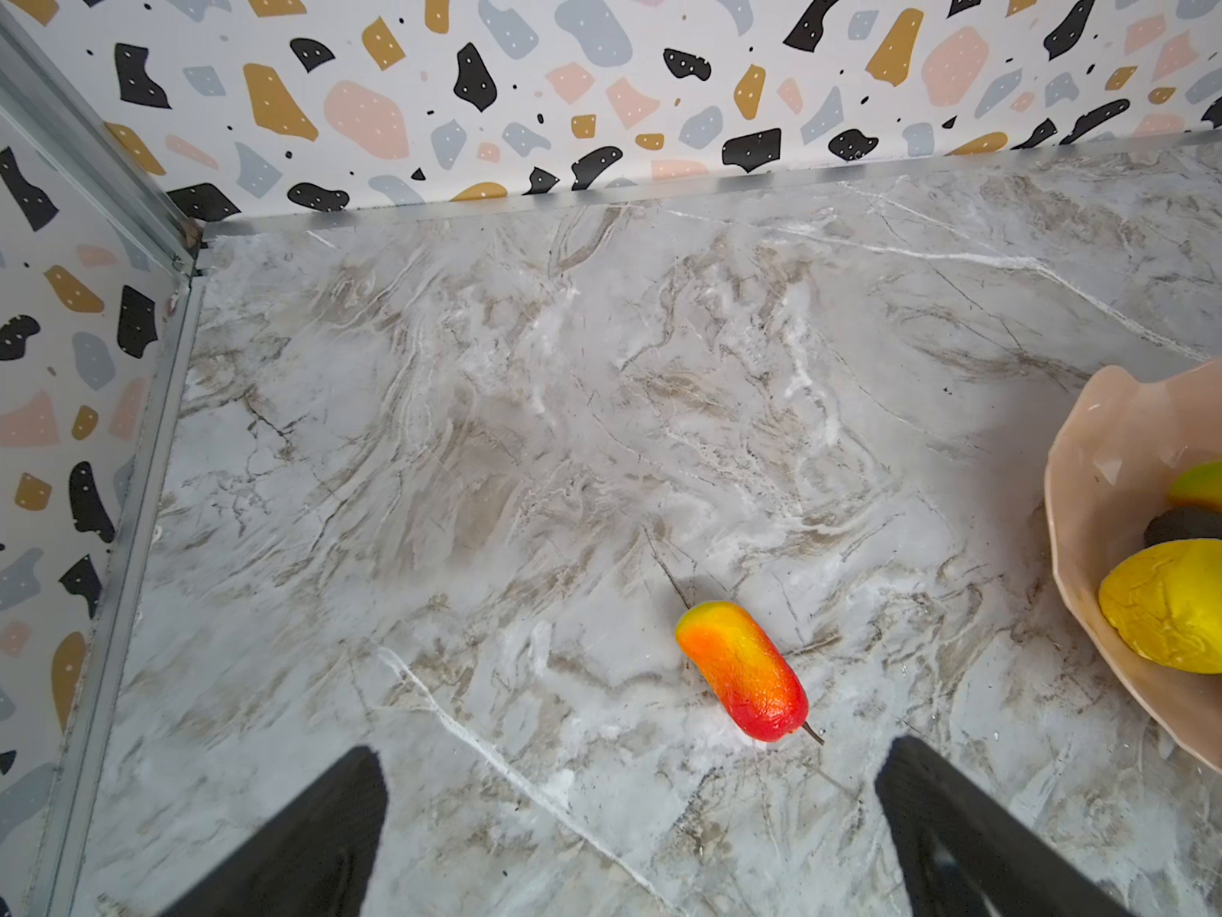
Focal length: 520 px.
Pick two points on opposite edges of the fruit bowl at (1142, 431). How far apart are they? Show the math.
Real size ≈ 22.8 cm
Opposite edges: (1209, 362), (1209, 766)
Size in pixels = 766 - 362 = 404 px
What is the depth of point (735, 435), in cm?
37.3
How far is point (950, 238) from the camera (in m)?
0.450
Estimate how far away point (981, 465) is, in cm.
36.7
